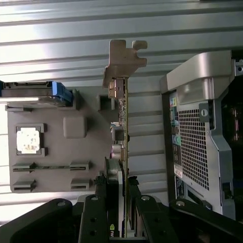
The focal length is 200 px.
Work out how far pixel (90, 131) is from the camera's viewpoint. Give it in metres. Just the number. 0.393
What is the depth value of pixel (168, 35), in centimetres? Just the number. 41.1
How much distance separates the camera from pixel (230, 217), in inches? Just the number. 9.8
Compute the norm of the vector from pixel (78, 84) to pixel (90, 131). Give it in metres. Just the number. 0.096
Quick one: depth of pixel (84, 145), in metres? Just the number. 0.392
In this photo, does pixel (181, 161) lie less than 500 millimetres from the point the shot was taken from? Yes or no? Yes.
